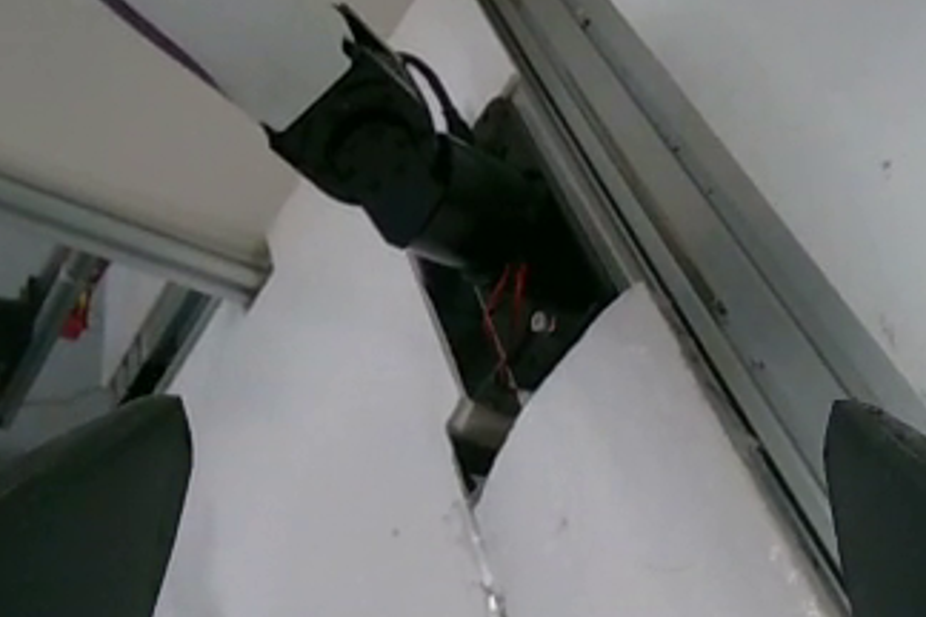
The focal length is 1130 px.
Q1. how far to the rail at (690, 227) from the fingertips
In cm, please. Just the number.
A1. 36.4

